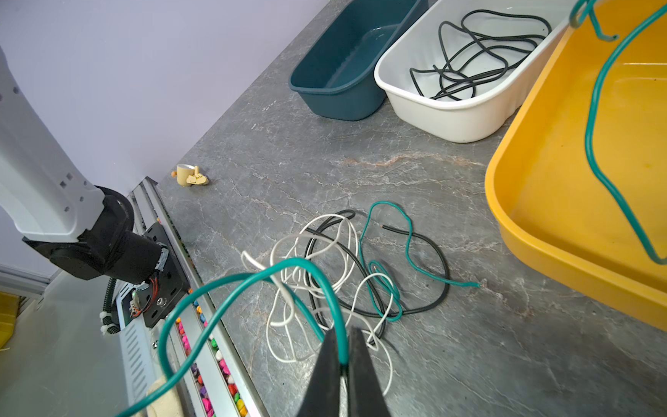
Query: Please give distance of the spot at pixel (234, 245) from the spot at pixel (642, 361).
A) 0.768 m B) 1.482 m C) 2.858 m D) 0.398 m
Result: D
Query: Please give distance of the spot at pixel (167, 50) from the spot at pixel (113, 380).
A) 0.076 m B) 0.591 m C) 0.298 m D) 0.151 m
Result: B
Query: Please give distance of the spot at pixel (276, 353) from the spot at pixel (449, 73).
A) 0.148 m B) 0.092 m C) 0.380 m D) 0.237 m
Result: C
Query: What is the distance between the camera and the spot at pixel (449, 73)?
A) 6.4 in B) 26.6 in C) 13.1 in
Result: C
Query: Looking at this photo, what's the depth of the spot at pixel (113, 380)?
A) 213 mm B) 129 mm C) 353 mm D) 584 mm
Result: C
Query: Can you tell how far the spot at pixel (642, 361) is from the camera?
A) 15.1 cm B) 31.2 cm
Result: A
